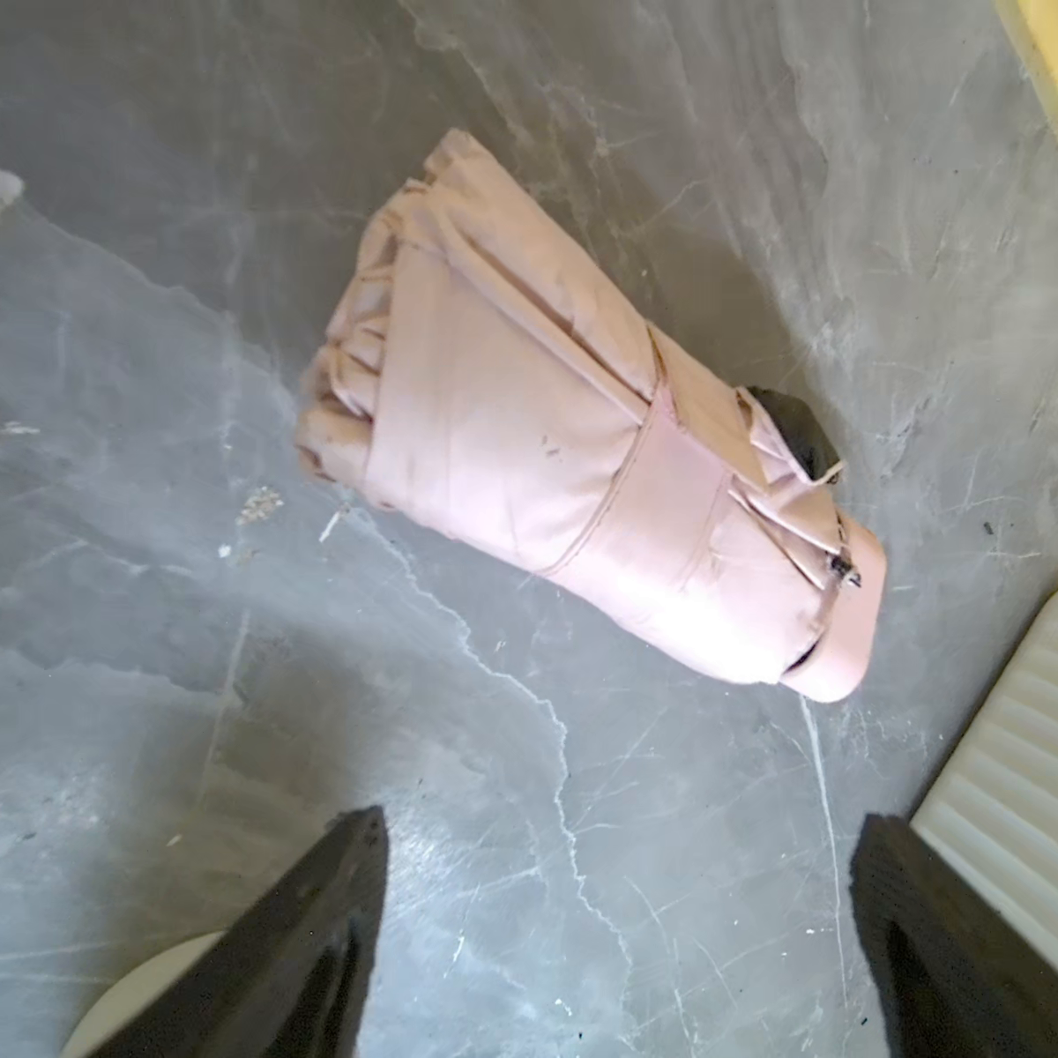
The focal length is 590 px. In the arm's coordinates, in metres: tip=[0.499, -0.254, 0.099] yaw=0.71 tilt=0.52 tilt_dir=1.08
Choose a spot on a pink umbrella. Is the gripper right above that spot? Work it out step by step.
Pink umbrella: at (505, 409)
Where the gripper would land: (466, 614)
Gap right in the image ≈ 0.000 m
Gap up in the image ≈ 0.061 m
Image right, in the arm's axes = (cos(yaw), sin(yaw)) = (cos(0.71), sin(0.71)) = (0.758, 0.652)
Image up, in the arm's axes = (-sin(yaw), cos(yaw)) = (-0.652, 0.758)
Move = gap right * image right + gap up * image up = 0.000 * (0.758, 0.652) + 0.061 * (-0.652, 0.758) = (-0.040, 0.046) m
Target = tip + move = (0.499, -0.254) + (-0.040, 0.046) = (0.459, -0.208) m
Length of the move = sqrt((-0.040)^2 + 0.046^2) = 0.061 m
Lined up (within 0.02 m)? 0.061 >= 0.02, so no
